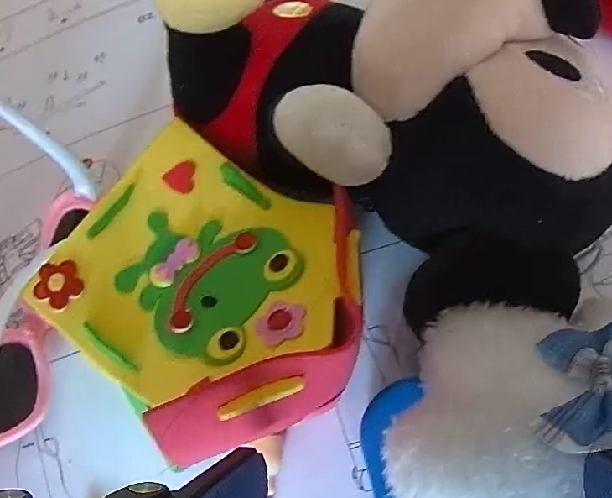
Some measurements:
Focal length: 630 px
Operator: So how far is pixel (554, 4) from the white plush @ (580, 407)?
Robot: I'd say 11.5 cm.
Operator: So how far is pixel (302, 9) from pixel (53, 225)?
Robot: I'd say 14.2 cm.
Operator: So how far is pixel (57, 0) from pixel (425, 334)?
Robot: I'd say 32.4 cm.
